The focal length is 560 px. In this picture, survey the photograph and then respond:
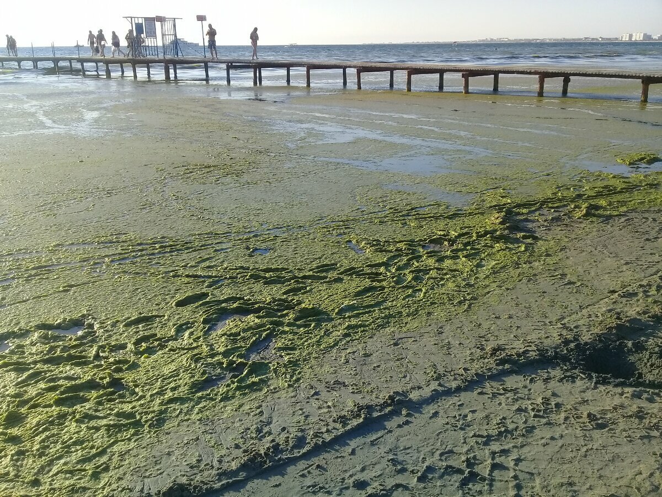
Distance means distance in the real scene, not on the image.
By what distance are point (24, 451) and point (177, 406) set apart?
62 centimetres

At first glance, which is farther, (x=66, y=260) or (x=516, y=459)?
(x=66, y=260)

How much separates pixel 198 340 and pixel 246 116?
1022 centimetres

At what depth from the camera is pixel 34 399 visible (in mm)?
2623

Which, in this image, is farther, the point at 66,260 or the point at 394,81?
the point at 394,81

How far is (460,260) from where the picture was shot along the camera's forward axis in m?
4.29

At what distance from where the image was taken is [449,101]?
15609 millimetres

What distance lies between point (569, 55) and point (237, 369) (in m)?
61.5

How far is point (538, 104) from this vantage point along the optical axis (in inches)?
578

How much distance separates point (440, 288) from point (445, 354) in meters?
0.87

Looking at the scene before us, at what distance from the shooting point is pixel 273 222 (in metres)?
5.16

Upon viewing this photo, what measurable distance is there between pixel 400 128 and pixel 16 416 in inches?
359

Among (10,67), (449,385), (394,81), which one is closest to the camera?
(449,385)

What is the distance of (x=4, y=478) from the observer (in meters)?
2.13

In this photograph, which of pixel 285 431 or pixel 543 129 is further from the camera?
pixel 543 129

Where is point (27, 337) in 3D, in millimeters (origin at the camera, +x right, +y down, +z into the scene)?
(-1709, 499, 3176)

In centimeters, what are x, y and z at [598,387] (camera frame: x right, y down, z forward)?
(129, 67, 271)

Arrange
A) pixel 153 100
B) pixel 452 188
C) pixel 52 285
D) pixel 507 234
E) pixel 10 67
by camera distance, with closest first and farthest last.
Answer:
pixel 52 285, pixel 507 234, pixel 452 188, pixel 153 100, pixel 10 67

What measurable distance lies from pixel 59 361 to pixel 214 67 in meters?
41.8

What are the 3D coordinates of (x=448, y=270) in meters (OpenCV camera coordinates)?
(0.86, 0.16, 4.10)

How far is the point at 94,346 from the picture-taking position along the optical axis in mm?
3070

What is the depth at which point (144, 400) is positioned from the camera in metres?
2.62

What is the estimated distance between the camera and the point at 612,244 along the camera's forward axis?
4559 millimetres
